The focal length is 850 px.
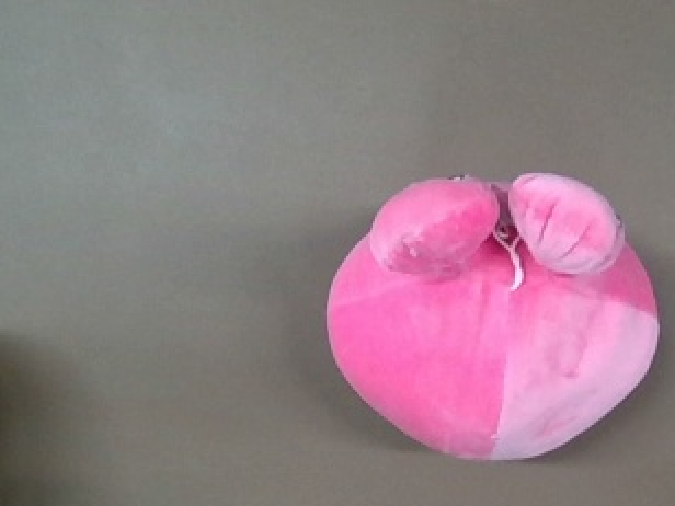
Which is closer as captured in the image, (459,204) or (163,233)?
(459,204)

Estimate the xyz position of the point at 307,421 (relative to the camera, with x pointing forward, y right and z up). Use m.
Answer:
(0.562, -0.019, -0.112)

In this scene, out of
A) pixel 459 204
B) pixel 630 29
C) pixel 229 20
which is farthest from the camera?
pixel 229 20

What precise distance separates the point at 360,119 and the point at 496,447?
23.3 cm

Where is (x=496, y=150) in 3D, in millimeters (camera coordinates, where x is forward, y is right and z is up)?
(539, 101, 65)

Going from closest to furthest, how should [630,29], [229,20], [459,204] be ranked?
[459,204], [630,29], [229,20]

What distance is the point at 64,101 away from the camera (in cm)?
59.2

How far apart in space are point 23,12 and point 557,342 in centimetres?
41.0

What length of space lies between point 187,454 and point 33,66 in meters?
0.27

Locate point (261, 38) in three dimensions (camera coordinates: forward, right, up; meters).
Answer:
(0.567, -0.045, 0.134)

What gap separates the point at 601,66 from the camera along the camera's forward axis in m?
0.53

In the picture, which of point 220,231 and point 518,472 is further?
point 220,231

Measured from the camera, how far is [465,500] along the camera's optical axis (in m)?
0.54

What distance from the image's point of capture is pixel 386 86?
1.811 ft

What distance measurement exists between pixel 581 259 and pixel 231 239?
0.28m

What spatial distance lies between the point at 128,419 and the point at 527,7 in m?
0.37

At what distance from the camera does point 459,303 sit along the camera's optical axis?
40.2cm

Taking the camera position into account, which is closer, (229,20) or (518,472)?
(518,472)

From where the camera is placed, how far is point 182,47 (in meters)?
0.58

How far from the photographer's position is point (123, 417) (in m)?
0.59

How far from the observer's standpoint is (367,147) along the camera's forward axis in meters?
0.56

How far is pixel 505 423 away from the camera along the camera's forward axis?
41.2 centimetres

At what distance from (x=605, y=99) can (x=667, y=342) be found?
15.9 cm
